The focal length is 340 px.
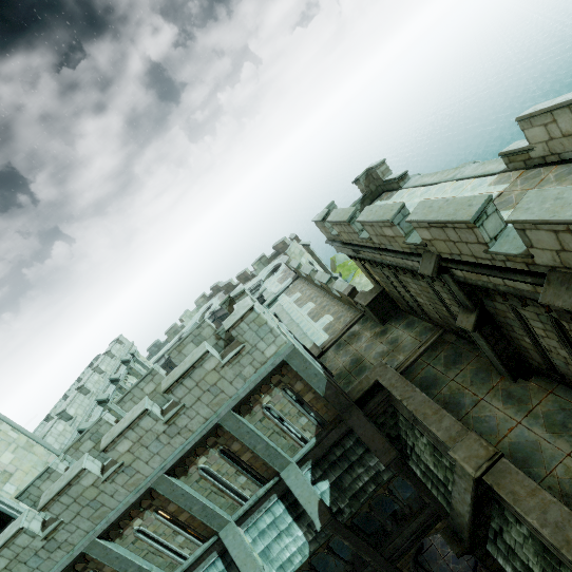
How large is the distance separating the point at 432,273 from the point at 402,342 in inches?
264

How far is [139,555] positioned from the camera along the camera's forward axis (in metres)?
12.2

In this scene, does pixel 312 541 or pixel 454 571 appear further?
pixel 454 571

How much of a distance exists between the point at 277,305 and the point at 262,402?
54.3ft

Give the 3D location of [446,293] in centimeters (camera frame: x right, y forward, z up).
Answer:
(504, 1057, -26)

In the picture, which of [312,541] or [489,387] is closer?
[489,387]

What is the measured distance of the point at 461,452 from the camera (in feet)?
28.0

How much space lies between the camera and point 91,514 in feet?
37.0

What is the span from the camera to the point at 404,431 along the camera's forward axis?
40.0 feet

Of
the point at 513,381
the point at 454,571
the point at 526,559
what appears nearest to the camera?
the point at 526,559

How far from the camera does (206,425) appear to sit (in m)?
11.6

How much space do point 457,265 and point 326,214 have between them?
26.4ft

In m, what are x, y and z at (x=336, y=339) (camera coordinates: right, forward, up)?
(2.73, 18.29, -2.92)

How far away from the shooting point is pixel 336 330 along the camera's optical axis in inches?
777

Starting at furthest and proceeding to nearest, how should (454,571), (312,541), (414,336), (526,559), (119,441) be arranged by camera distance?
(454,571) → (414,336) → (312,541) → (119,441) → (526,559)

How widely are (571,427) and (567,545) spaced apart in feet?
9.54

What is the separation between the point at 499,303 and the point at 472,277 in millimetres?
1186

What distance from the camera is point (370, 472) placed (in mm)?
12392

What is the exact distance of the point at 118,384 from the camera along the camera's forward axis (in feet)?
84.8

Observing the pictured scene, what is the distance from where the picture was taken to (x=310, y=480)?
12789 millimetres

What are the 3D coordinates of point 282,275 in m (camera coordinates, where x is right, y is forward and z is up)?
(-0.39, 35.20, 0.99)

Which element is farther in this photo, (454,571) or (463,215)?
(454,571)

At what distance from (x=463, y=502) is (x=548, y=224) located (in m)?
7.34
